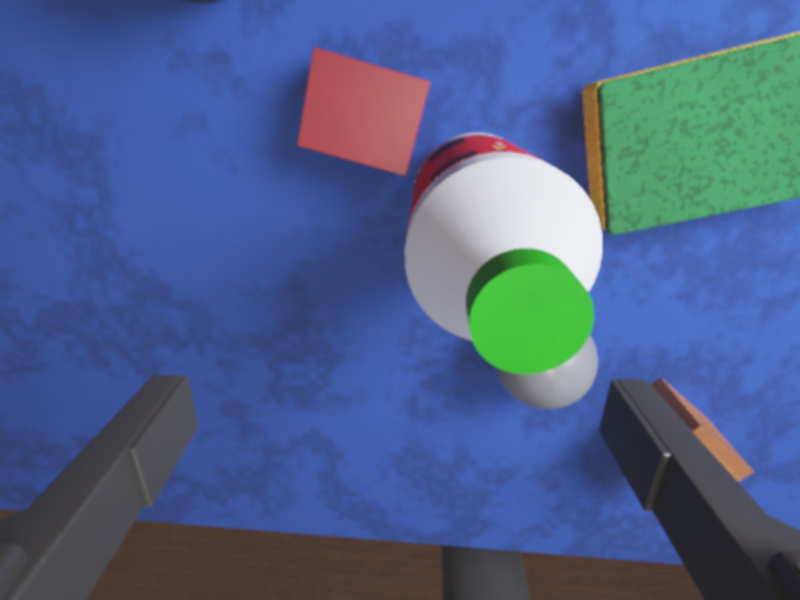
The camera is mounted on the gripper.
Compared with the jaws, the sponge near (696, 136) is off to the right.
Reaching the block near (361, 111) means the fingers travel 1.8 cm to the left, 5.1 cm up and 15.0 cm forward.
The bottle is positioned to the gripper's right.
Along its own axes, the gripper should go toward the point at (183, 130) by 11.9 cm to the left and 3.9 cm up.
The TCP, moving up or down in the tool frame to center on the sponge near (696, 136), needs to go 4.0 cm up.
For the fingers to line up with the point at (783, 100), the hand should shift 17.2 cm to the right.
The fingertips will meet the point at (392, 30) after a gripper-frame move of 0.4 cm to the left, 8.6 cm up and 18.3 cm forward.
